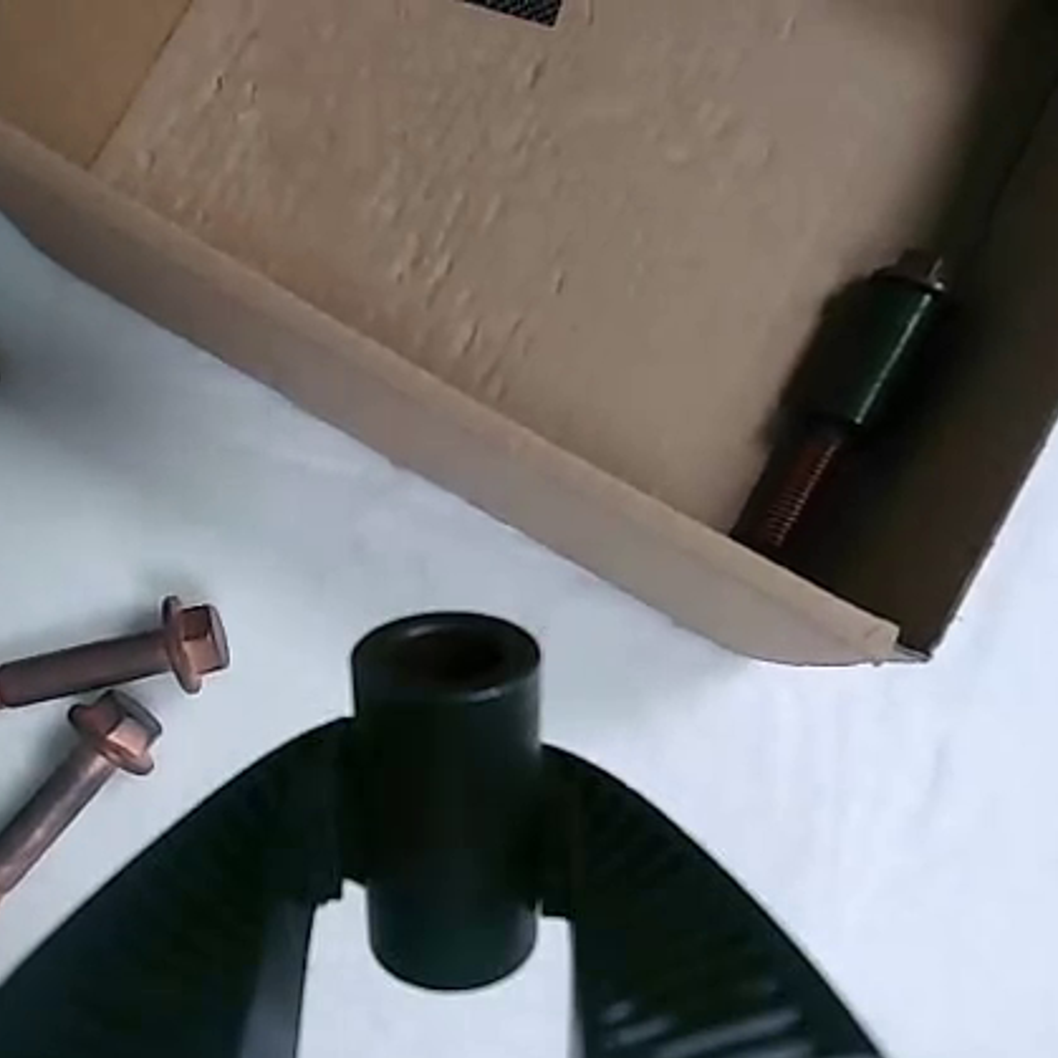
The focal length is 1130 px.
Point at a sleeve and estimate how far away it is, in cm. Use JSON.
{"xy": [448, 758], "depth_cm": 11.8}
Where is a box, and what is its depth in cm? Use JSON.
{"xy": [415, 425], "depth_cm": 21.5}
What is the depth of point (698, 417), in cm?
26.3
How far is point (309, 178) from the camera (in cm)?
25.4
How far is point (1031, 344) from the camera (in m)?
0.23
